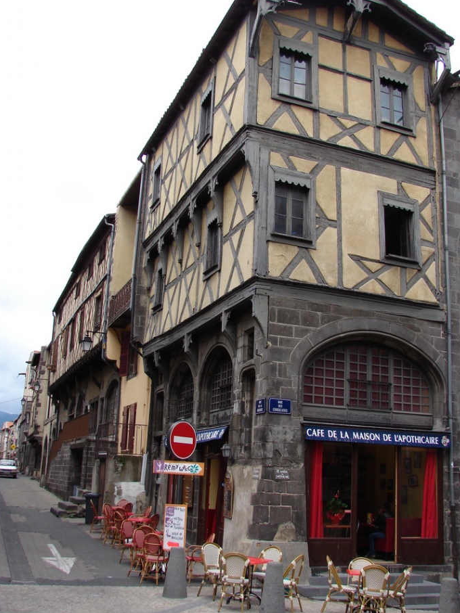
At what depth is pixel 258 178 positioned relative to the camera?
12.4 meters

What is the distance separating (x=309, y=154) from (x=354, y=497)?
6.49 meters

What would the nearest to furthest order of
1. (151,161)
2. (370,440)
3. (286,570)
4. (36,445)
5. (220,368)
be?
(286,570) → (370,440) → (220,368) → (151,161) → (36,445)

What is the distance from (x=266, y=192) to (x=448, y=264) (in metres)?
4.25

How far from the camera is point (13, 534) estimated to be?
16.1 metres

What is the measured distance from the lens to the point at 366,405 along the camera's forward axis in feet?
41.2

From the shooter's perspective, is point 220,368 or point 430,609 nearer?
point 430,609

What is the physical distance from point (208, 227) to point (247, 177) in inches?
92.7

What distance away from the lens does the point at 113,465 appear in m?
18.2

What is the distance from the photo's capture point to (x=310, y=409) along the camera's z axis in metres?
12.0

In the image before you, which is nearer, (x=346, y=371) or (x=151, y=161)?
(x=346, y=371)

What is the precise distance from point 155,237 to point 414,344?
8732mm

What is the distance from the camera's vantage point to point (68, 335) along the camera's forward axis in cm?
3537

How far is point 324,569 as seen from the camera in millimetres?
11178

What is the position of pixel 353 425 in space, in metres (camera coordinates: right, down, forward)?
(2.28, 2.19, 12.25)

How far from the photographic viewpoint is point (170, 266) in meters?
17.8

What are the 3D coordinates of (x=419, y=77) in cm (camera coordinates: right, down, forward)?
(419, -506, 1465)

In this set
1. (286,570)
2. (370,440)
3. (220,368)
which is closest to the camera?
(286,570)

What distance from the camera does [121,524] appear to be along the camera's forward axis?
14.4m

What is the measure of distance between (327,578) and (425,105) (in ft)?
32.6

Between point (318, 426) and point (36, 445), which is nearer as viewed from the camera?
point (318, 426)

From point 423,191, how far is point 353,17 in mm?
3828

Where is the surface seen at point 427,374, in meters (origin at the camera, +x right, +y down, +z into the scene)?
(3.93, 1.35, 13.23)
